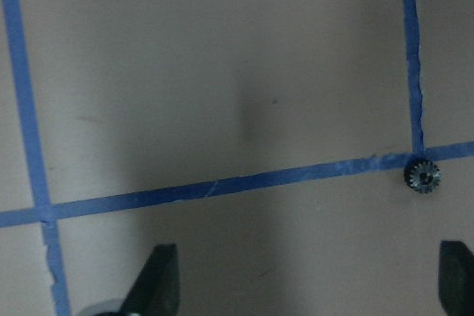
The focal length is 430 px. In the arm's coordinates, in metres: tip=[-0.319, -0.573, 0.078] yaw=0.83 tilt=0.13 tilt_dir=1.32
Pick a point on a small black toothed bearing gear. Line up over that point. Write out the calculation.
Small black toothed bearing gear: pixel (422, 173)
Where the gripper would land: (274, 182)
Error right in the image ~ 0.096 m
Error up in the image ~ 0.003 m
Image right, in the arm's axes = (cos(yaw), sin(yaw)) = (cos(0.83), sin(0.83)) = (0.675, 0.738)
Image up, in the arm's axes = (-sin(yaw), cos(yaw)) = (-0.738, 0.675)
Move = error right * image right + error up * image up = 0.096 * (0.675, 0.738) + 0.003 * (-0.738, 0.675) = (0.063, 0.073) m
Goal = tip + move = (-0.319, -0.573) + (0.063, 0.073) = (-0.256, -0.500) m
Distance to move = sqrt(0.063**2 + 0.073**2) = 0.096 m
Lined up already (within 0.02 m)? 0.096 >= 0.02, so no
